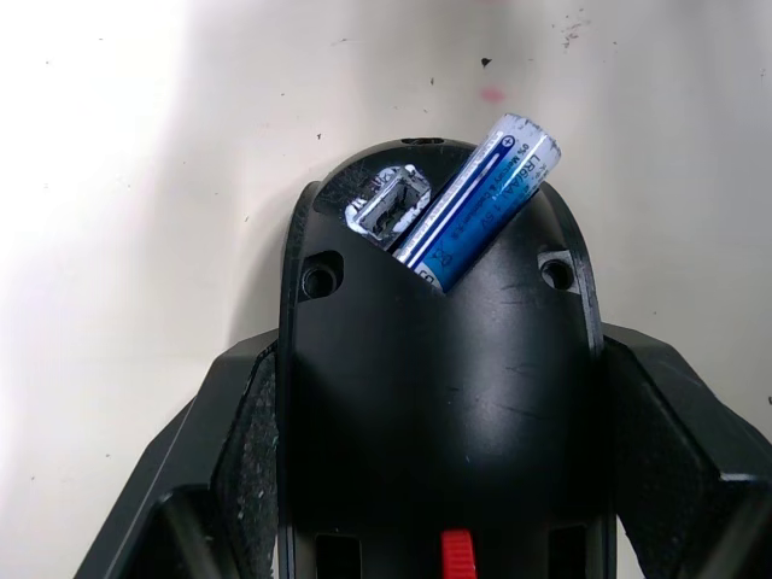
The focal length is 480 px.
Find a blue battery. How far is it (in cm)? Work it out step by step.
Pixel: (510, 163)
Opposite edges: (421, 275), (539, 128)
Apparent size = √((539 - 421)² + (275 - 128)²) = 189 px
Real size ≈ 3.3 cm
Depth = focal length × real size / apparent size = 480 × 3.3 / 189 = 8.4 cm
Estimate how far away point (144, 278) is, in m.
0.111
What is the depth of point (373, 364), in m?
0.080
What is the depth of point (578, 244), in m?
0.088
